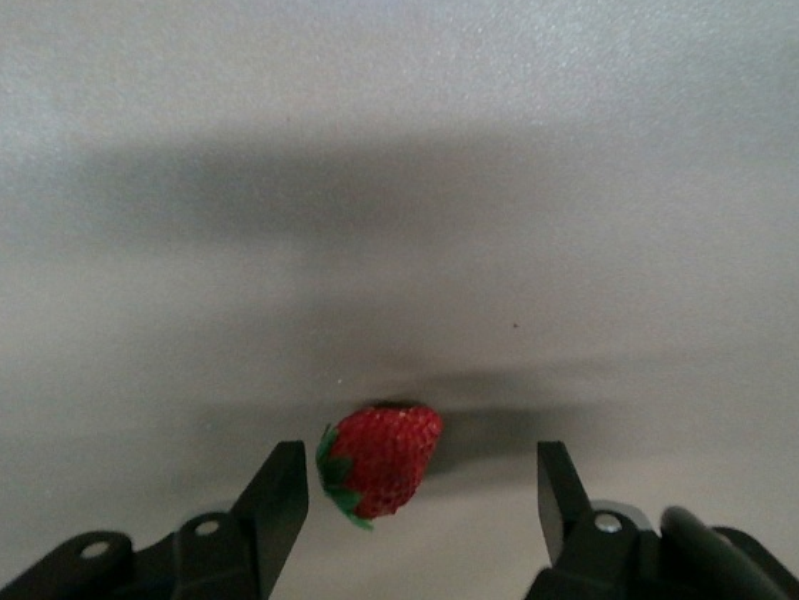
Width across the red strawberry, please. Answer: approximately 3.0 cm
